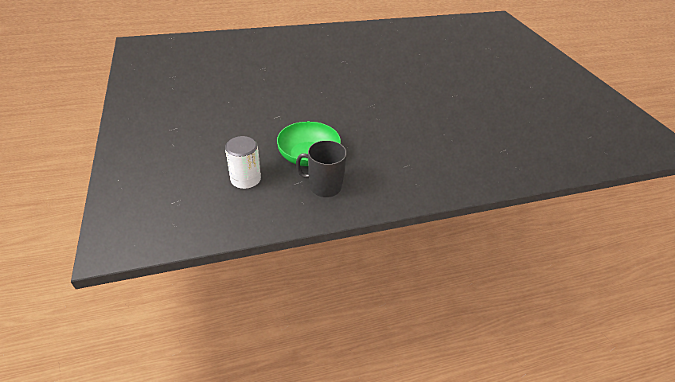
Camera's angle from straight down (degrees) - 46 degrees
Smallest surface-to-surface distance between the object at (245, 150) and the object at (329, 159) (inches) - 3.5 inches
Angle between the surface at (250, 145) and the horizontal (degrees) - 1 degree
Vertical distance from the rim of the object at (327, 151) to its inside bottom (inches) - 4.0 inches
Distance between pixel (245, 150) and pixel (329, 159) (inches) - 8.1 inches
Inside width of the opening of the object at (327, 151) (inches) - 3.4 inches
